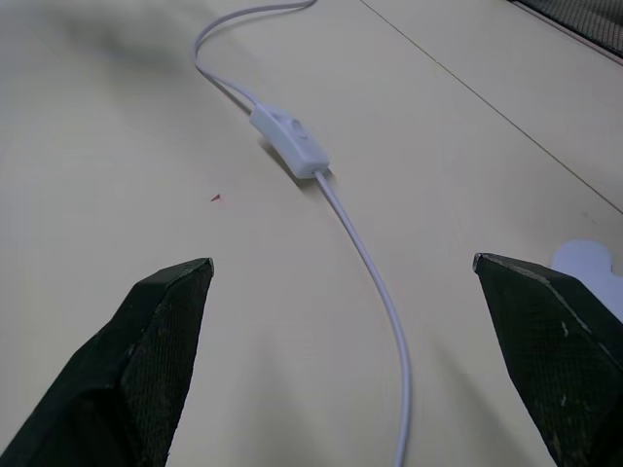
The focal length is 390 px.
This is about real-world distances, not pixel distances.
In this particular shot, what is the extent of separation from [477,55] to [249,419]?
1.219 feet

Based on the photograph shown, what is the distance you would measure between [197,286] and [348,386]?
0.10 m

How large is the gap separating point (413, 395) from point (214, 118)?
0.22m

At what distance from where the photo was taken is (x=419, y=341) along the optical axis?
0.583 ft

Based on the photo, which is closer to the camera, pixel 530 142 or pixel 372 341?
pixel 372 341

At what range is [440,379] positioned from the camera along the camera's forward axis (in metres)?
0.17

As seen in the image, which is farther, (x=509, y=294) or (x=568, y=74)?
(x=568, y=74)

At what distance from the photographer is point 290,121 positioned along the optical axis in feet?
0.77

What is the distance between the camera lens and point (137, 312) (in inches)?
2.69

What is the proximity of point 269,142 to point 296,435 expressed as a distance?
18.1 centimetres

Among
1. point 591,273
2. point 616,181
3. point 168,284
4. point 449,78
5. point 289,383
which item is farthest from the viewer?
point 449,78

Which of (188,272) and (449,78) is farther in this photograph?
(449,78)

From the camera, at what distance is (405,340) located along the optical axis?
177 mm

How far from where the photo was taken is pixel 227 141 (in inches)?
10.18

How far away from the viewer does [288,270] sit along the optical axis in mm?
200

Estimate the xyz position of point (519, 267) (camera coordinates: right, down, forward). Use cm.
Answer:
(4.8, 0.8, 8.5)

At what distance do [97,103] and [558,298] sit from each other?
300 mm

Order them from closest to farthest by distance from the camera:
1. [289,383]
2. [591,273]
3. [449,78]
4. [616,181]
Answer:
[289,383] → [591,273] → [616,181] → [449,78]

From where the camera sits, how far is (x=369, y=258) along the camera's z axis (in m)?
0.21

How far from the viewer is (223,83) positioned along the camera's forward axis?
11.68 inches

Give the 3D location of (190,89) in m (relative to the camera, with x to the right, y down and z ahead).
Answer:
(-0.088, -0.110, 0.291)

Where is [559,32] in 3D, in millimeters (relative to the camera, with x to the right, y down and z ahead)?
(268, -214, 402)

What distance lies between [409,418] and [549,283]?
0.347 feet
